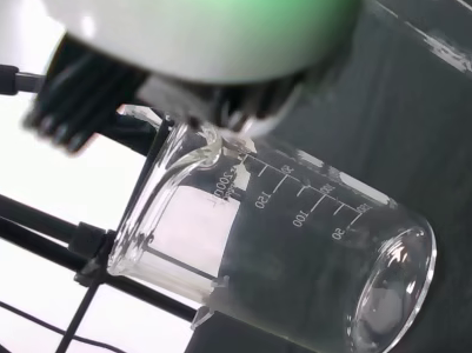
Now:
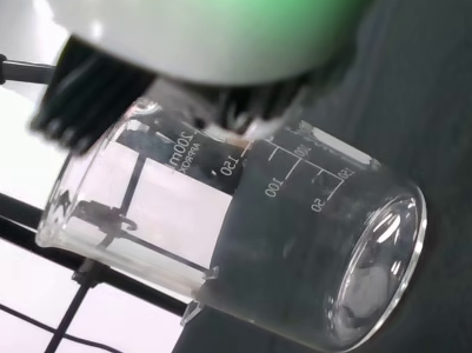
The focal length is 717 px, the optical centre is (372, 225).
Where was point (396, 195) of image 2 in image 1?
[408, 228]
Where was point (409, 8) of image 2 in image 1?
[412, 49]
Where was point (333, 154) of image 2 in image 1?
[355, 193]
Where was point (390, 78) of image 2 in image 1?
[396, 114]
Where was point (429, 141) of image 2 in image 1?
[436, 181]
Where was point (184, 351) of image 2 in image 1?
out of view
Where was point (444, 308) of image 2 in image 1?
[454, 332]
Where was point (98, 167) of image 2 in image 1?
[168, 213]
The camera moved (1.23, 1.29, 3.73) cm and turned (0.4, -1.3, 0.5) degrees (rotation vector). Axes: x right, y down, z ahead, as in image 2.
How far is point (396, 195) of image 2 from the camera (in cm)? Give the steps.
Same point in image 1: (408, 228)
Lens distortion: small
With the camera's turn undone = (408, 228) rotated by (-0.4, 1.3, -0.5) degrees = (424, 233)
Disparity in y = 233 − 195 = 38 px
Pixels from centre = 233 − 225 = 8 px
Depth = (focal length × move down − pixels from centre × move ahead) ÷ disparity = (717 × 1.29 − 8 × 3.73) ÷ 38 = (924.93 − 29.84) ÷ 38 = 895.09 ÷ 38 = 23.6 cm
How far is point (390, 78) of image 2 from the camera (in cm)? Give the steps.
Same point in image 1: (396, 114)
Lens distortion: small
With the camera's turn undone = (396, 114) rotated by (-0.4, 1.3, -0.5) degrees = (411, 119)
Disparity in y = 119 − 78 = 41 px
Pixels from centre = 119 − 225 = -106 px
Depth = (focal length × move down − pixels from centre × move ahead) ÷ disparity = (717 × 1.29 − (-106) × 3.73) ÷ 41 = (924.93 − (-395.38)) ÷ 41 = 1320.31 ÷ 41 = 32.2 cm
